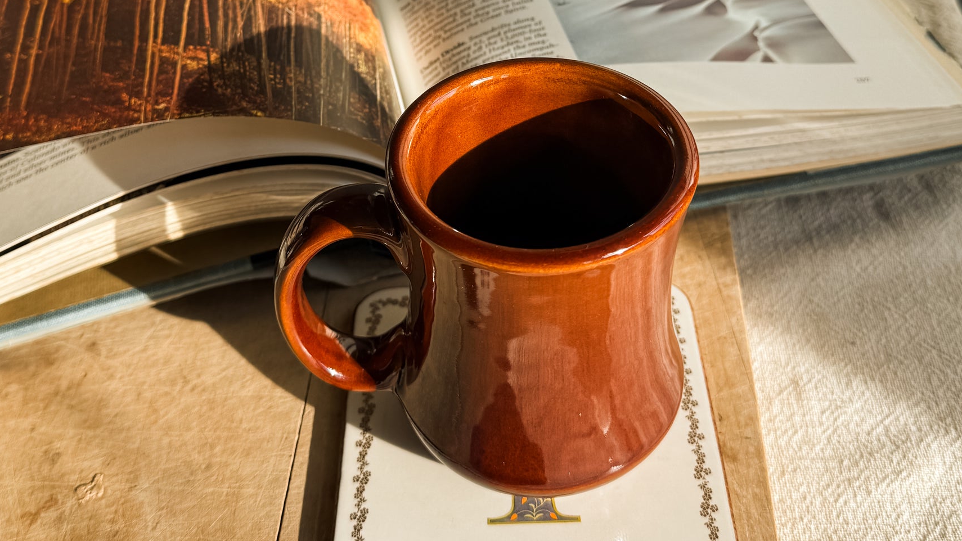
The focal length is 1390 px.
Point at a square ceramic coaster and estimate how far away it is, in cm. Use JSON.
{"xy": [528, 533], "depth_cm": 35.8}
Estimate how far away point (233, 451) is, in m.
0.386
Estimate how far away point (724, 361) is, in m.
0.402
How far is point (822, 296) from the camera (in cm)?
43.8
